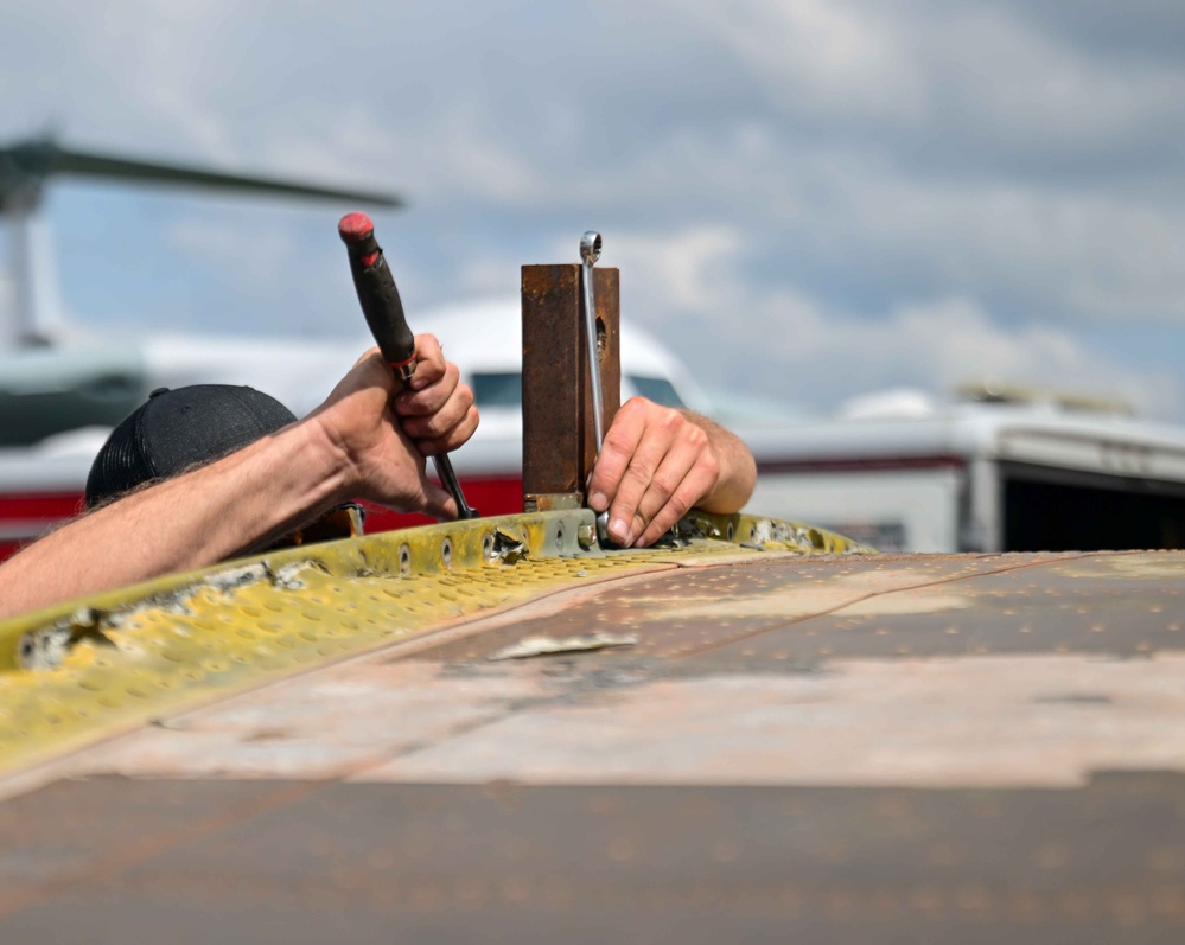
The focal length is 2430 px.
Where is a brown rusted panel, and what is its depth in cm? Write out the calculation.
Position in the image: (565, 378)
Opposite edges: (553, 506), (572, 265)
Span in the image = √((572 − 553)² + (506 − 265)²) = 242 px
True span ≈ 18.3 cm
Distance = focal length × true span / span in the image = 2430 × 18.3 / 242 = 183.8 cm
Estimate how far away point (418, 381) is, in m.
1.665
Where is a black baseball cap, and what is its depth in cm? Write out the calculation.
Position in the image: (182, 434)
Opposite edges: (87, 477), (274, 398)
Span in the image = √((274 − 87)² + (477 − 398)²) = 203 px
True span ≈ 15.7 cm
Distance = focal length × true span / span in the image = 2430 × 15.7 / 203 = 187.9 cm
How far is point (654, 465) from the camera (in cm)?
178.4
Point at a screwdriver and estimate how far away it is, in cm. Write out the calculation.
Position in the image: (389, 320)
Opposite edges: (346, 214), (463, 517)
Span in the image = √((463 − 346)² + (517 − 214)²) = 325 px
True span ≈ 21.3 cm
Distance = focal length × true span / span in the image = 2430 × 21.3 / 325 = 159.3 cm
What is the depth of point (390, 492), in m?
1.695
